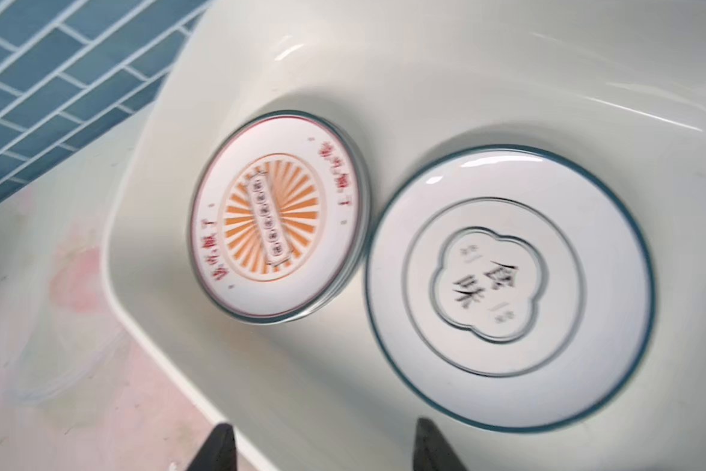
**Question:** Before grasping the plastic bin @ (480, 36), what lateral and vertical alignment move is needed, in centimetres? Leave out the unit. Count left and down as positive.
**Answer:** (-12.7, -5.6)

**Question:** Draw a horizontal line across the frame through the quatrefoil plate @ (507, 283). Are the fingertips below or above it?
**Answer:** below

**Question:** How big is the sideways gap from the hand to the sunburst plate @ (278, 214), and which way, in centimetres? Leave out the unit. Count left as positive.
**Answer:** +3.3

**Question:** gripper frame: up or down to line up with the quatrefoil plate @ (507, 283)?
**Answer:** down

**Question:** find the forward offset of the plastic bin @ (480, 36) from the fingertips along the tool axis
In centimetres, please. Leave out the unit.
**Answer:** 27.1

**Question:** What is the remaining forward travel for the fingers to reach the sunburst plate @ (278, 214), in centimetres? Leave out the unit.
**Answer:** 26.3

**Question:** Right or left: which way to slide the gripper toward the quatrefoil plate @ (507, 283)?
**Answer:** right

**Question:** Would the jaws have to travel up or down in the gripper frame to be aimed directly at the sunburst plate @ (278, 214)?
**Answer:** down

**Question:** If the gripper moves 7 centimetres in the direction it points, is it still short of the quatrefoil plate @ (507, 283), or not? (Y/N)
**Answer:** Y

